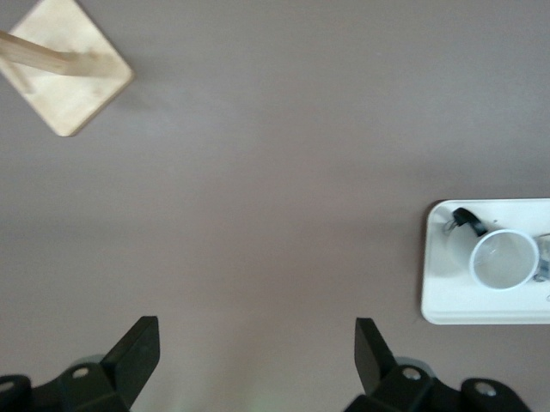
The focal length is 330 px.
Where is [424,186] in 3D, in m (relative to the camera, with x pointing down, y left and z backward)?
(-0.037, -0.238, -0.537)

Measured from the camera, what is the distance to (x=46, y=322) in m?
0.614

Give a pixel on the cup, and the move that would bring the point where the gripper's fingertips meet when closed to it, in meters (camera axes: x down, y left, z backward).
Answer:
[505, 260], offset (0.018, -0.370, -0.357)

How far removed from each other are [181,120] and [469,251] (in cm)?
48.0

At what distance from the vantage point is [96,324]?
24.07 inches

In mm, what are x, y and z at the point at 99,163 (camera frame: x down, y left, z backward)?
(-76, 295, -548)

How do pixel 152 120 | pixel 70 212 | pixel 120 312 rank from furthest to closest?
pixel 120 312 > pixel 70 212 > pixel 152 120

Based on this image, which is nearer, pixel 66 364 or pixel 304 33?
pixel 304 33

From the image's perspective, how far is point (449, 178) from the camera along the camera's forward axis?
533mm

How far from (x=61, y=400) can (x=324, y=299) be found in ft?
1.708

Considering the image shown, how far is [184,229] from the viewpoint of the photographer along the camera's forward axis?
22.31 inches

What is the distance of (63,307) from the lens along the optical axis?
1.989 feet

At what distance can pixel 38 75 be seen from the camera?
512 millimetres

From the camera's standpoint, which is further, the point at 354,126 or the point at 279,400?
the point at 279,400

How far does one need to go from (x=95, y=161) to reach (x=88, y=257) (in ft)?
0.563

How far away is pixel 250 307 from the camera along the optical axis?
0.593m

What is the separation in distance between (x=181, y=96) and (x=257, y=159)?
153mm

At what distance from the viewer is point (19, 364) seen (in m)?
0.635
